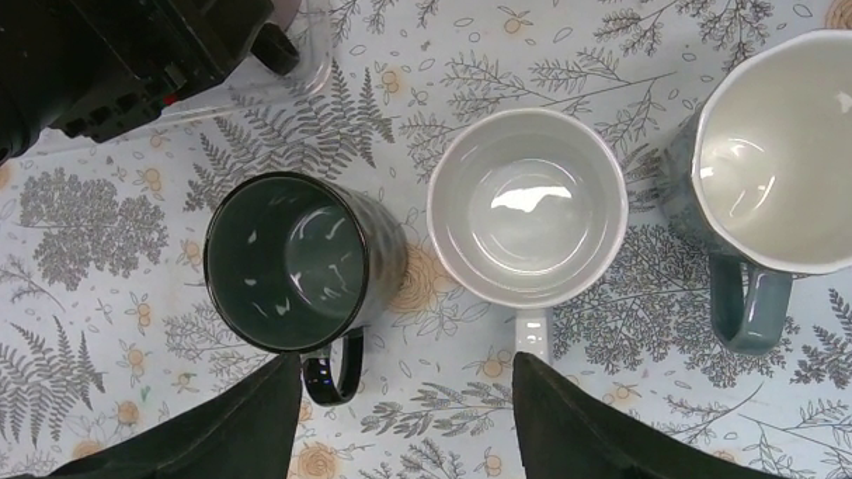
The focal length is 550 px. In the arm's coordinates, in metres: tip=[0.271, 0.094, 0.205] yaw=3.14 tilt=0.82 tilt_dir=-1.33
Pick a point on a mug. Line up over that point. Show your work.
Mug: at (305, 257)
Spot straight below the gripper: (489, 299)
Error right in the picture: about -0.116 m
Error up in the picture: about 0.025 m
Picture right, in the arm's axes = (cos(yaw), sin(yaw)) = (cos(3.14), sin(3.14)) = (-1.000, 0.002)
Picture up, in the arm's axes = (-sin(yaw), cos(yaw)) = (-0.002, -1.000)
Move = error right * picture right + error up * picture up = -0.116 * (-1.000, 0.002) + 0.025 * (-0.002, -1.000) = (0.116, -0.025) m
New position = tip + move = (0.271, 0.094) + (0.116, -0.025) = (0.387, 0.069) m
Distance to move = sqrt(0.116^2 + (-0.025)^2) = 0.119 m
Lined up before the move (within 0.02 m)? 0.119 >= 0.02, so no
